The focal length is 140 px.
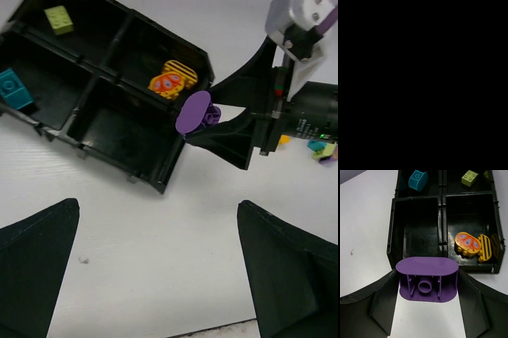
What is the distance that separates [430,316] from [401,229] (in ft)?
0.746

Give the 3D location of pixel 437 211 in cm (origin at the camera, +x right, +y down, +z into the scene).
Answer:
(3.1, -9.6, 30.8)

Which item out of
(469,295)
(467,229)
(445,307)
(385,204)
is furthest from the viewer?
(385,204)

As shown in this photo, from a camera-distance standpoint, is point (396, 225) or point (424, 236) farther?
point (424, 236)

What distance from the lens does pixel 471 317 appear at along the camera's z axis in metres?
0.097

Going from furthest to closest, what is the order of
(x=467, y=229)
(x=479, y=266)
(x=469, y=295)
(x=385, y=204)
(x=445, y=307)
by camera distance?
(x=385, y=204) → (x=467, y=229) → (x=445, y=307) → (x=479, y=266) → (x=469, y=295)

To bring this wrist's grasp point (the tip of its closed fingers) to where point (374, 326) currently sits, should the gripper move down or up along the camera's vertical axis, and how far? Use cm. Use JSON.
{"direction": "down", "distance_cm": 2.3}

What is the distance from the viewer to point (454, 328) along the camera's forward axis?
0.300 m

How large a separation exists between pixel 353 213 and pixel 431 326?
41.1 cm

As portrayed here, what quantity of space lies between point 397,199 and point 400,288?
263 mm

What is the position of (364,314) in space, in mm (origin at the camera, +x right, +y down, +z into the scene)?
(-30, 31, 71)

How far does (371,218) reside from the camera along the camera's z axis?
0.434 meters

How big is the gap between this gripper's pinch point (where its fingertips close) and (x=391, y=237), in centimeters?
18.4

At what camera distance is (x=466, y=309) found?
0.352 ft

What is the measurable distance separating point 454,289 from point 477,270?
19.0 centimetres

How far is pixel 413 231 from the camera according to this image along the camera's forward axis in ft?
1.275

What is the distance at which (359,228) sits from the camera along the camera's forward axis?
1.408ft

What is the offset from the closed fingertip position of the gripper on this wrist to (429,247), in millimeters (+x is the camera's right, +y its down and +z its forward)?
(10, -36, 218)

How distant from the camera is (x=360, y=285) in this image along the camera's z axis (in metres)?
0.368

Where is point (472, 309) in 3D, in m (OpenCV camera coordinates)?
(0.033, 0.038, 0.093)

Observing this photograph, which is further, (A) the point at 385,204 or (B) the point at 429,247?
(A) the point at 385,204

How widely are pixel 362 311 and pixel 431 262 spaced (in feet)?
0.264

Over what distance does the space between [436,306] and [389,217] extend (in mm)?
289

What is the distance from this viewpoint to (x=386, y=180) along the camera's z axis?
0.477 meters

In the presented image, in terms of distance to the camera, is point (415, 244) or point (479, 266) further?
point (415, 244)

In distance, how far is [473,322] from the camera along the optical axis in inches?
3.60

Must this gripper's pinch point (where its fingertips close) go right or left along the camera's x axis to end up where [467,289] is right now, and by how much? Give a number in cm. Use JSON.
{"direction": "right", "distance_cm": 2.9}
